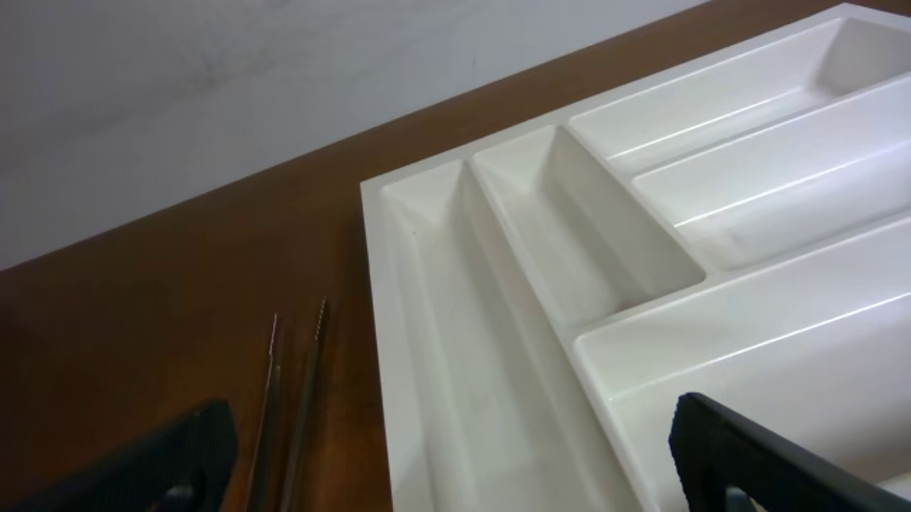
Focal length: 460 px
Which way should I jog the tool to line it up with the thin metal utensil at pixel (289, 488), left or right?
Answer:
Left.
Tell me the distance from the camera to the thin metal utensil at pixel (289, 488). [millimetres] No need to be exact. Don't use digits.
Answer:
Two hundred fifty-nine millimetres.
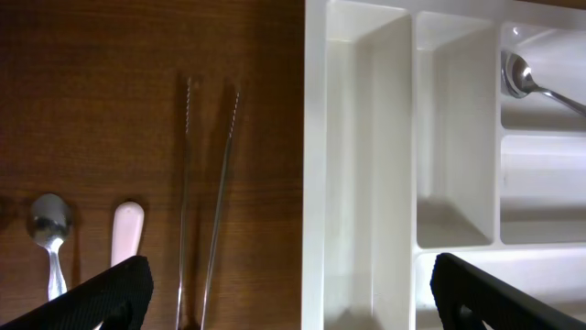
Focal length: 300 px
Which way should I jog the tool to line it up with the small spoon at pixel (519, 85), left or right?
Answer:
Right.
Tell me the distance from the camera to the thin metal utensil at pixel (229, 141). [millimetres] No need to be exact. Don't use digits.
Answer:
Two hundred sixty-one millimetres.
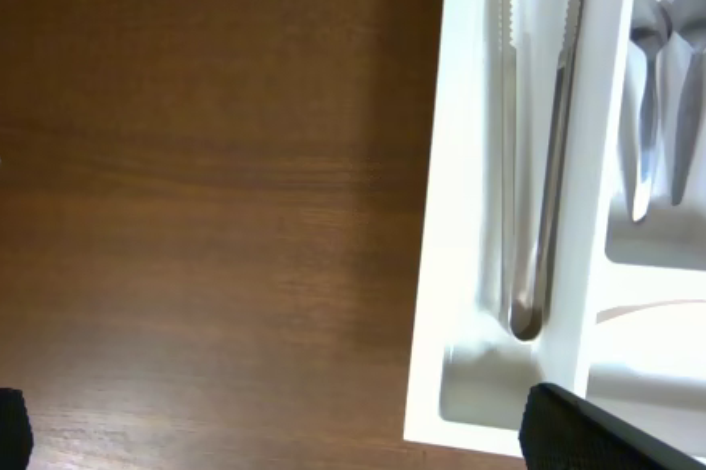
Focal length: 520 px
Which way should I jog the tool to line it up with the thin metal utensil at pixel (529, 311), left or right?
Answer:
Right.
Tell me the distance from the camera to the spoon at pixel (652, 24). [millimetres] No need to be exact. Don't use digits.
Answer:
Three hundred three millimetres.
